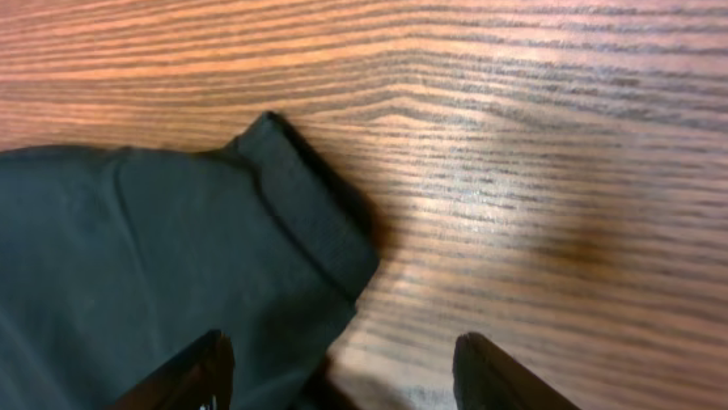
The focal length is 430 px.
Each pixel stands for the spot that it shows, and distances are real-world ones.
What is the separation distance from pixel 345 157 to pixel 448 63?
0.045 m

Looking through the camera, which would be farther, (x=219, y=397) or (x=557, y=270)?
(x=557, y=270)

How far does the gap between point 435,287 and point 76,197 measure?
168mm

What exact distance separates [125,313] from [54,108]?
4.24 inches

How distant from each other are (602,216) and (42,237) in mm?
244

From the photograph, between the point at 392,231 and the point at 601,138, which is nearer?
the point at 601,138

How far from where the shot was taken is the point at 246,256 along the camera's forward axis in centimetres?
15.4

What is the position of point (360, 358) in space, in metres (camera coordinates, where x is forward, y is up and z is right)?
(0.149, -0.053, -0.001)

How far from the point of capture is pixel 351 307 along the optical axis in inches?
5.69

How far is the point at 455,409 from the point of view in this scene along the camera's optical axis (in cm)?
13.8

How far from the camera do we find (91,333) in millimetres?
200

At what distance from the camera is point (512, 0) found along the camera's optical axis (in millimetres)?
122

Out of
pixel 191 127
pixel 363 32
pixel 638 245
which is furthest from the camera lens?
pixel 191 127

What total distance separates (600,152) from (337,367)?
10.9cm

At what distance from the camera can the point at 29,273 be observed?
214 mm

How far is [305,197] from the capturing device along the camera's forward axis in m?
0.145

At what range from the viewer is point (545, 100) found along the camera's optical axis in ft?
0.398

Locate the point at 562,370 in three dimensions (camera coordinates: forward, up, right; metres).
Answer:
(0.125, -0.047, 0.057)

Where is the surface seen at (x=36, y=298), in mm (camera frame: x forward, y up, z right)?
(214, -49, -173)

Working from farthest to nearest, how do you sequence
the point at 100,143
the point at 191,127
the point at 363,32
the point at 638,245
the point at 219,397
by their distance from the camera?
the point at 100,143, the point at 191,127, the point at 363,32, the point at 638,245, the point at 219,397

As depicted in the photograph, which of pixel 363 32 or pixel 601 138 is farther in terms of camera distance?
pixel 363 32

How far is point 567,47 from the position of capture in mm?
118

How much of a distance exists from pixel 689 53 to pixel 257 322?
0.151 meters
